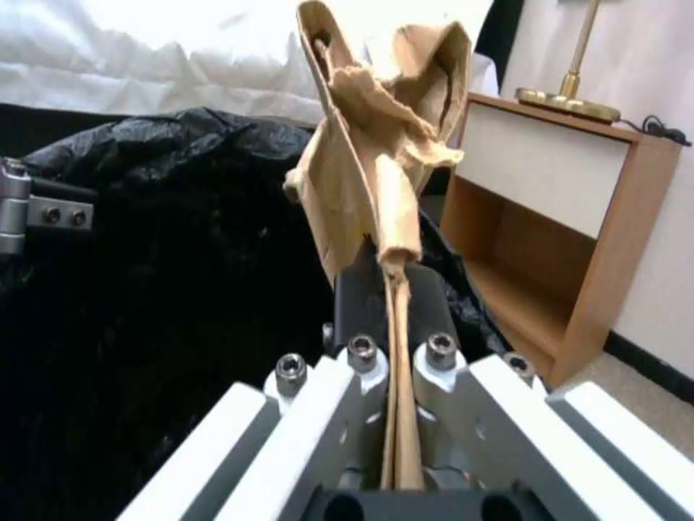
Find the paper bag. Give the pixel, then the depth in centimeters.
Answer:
(376, 159), 11.8 centimeters

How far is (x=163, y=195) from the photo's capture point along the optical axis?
0.19m

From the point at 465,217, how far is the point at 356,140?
1.00 meters

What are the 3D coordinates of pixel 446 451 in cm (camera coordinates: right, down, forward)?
(2.5, 3.6, 8.8)

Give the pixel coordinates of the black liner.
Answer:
[144,254]

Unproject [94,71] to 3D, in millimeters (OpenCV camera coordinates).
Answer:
(-353, -199, 487)

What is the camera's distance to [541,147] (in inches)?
30.81

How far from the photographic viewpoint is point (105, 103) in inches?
20.03

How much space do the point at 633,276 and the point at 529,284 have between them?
0.25m

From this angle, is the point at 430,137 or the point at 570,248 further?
the point at 570,248

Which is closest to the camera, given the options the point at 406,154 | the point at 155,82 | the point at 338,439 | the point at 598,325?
the point at 338,439

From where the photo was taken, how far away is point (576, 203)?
0.74 metres

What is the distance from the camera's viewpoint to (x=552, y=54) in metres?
1.07

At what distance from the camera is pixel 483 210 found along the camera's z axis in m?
1.09

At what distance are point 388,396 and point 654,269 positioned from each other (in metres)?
1.12

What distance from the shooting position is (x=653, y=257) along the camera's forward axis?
0.90 m

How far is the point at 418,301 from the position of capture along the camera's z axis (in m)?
0.11

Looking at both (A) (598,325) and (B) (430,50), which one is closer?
(B) (430,50)

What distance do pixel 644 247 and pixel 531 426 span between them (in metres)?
1.12
